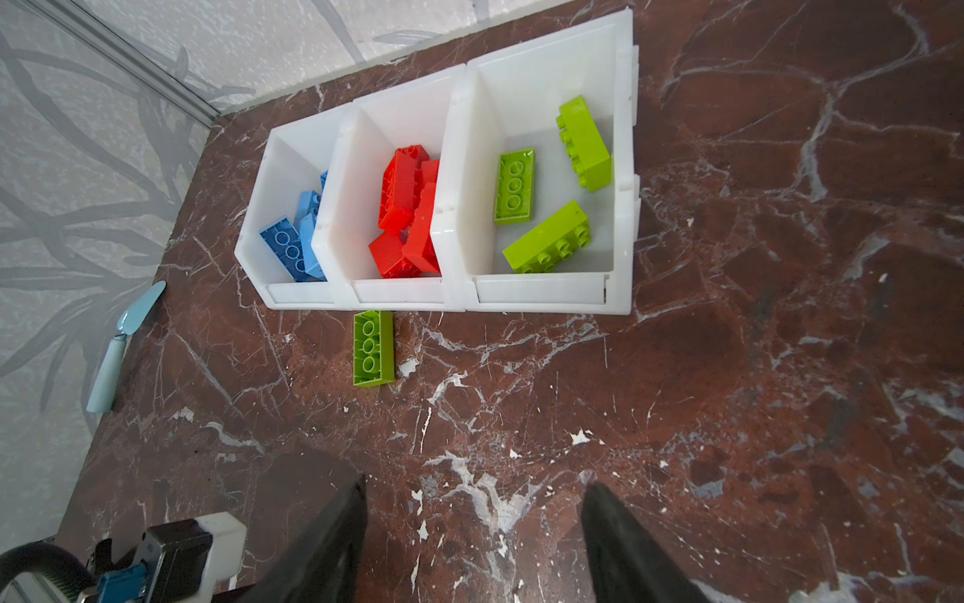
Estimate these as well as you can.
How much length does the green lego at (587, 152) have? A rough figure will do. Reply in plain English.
I'd say 7 cm.
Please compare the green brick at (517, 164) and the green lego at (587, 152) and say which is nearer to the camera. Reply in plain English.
Should be the green lego.
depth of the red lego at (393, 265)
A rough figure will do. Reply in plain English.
The camera is 31 cm from the red lego at (393, 265).
